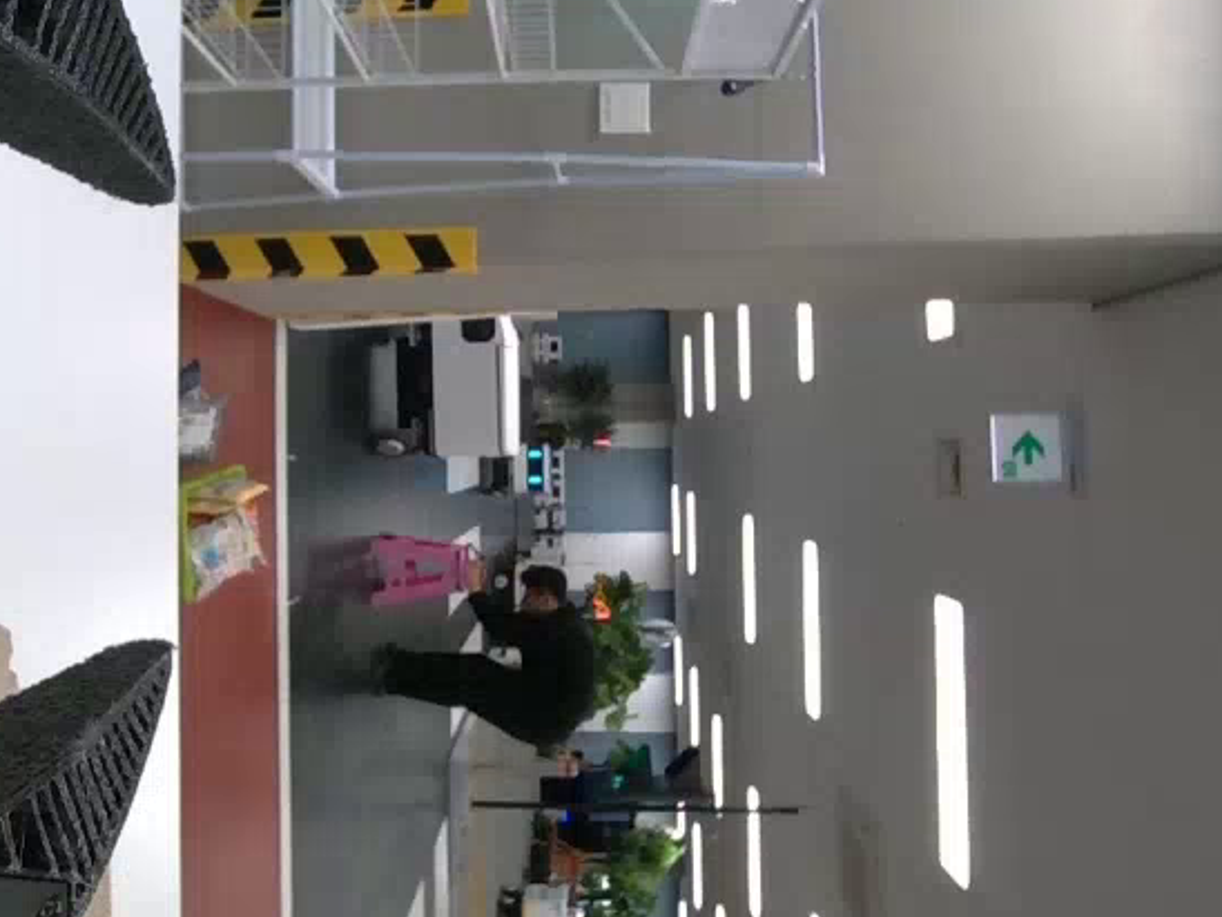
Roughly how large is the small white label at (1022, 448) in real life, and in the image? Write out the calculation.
True size ≈ 23.6 cm
Edges: (991, 448), (1064, 448)
Size in pixels = 1064 − 991 = 73 px
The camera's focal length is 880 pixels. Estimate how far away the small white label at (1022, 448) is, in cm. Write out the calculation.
Distance = focal length × true size / size in pixels = 880 × 23.6 / 73 = 284.5 cm
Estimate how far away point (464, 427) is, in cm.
431.0
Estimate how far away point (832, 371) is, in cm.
567.6
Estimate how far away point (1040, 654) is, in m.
3.165
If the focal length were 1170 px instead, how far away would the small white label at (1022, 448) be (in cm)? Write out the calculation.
Distance = focal length × true size / size in pixels = 1170 × 23.6 / 73 = 378.2 cm
